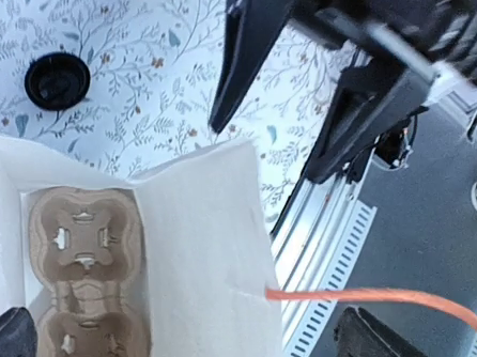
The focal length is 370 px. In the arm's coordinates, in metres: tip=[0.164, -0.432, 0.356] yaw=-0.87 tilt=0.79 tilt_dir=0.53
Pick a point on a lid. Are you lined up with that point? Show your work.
Lid: pixel (58, 78)
Where the gripper would land, going straight down: (139, 285)
Offset right in the image ~ -0.123 m
Offset up in the image ~ 0.268 m
Image right, in the arm's axes = (cos(yaw), sin(yaw)) = (cos(-0.87), sin(-0.87)) = (0.645, -0.764)
Image up, in the arm's axes = (-sin(yaw), cos(yaw)) = (0.764, 0.645)
Move = offset right * image right + offset up * image up = -0.123 * (0.645, -0.764) + 0.268 * (0.764, 0.645) = (0.125, 0.267) m
Target = tip + move = (0.164, -0.432) + (0.125, 0.267) = (0.289, -0.165) m
Length of the move = sqrt(0.125**2 + 0.267**2) = 0.295 m
Lined up (within 0.02 m)? 0.295 >= 0.02, so no
